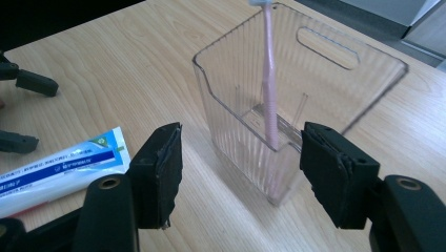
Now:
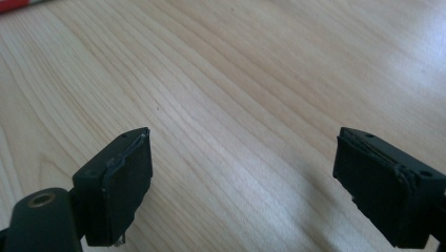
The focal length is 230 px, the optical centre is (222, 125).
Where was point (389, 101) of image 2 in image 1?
out of view
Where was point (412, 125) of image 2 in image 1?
out of view
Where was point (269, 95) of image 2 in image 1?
out of view
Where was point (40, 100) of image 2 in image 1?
out of view
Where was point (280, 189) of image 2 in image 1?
out of view
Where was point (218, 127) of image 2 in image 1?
out of view
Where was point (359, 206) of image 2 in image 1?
on the gripper
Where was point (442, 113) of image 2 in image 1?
out of view
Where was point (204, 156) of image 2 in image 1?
out of view
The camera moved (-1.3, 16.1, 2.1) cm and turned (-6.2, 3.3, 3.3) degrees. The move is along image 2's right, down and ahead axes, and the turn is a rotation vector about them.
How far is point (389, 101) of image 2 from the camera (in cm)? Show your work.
Same point in image 1: out of view, so can't triangulate
Estimated depth ≈ 13.5 cm
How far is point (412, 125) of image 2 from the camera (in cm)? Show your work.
Same point in image 1: out of view, so can't triangulate
Estimated depth ≈ 12.7 cm
